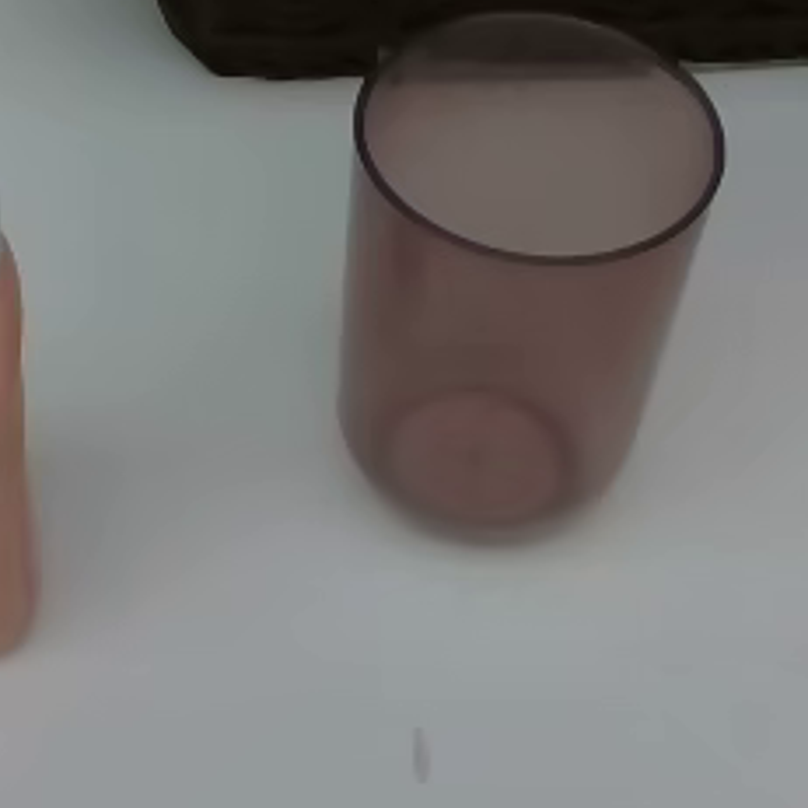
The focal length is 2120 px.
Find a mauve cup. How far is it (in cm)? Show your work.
Position in the image: (540, 159)
Edge pixels: (518, 528), (545, 15)
Size in pixels = sqrt((545 - 518)^2 + (528 - 15)^2) = 514 px
Actual size ≈ 10.7 cm
Depth = focal length * actual size / size in pixels = 2120 * 10.7 / 514 = 44.1 cm
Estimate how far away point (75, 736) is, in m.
0.429
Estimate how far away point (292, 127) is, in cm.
54.5
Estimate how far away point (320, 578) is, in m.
0.454
